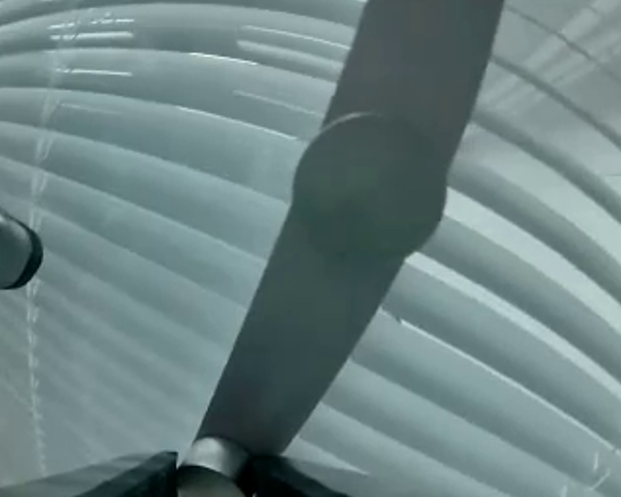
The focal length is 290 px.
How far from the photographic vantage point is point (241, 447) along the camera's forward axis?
3.30 inches

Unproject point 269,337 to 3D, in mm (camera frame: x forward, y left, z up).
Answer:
(79, 11, -24)

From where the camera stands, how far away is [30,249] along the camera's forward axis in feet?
0.23

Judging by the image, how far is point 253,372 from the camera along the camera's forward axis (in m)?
0.08

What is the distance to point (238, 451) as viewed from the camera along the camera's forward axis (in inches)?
3.25

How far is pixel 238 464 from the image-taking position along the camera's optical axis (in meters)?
0.08

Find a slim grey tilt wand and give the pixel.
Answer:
(349, 224)

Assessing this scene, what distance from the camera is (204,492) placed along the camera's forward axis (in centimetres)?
7.7

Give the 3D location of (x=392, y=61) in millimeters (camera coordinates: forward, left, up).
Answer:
(68, -21, 43)

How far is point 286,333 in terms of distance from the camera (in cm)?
7.8

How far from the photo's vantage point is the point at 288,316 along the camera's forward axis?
77 millimetres
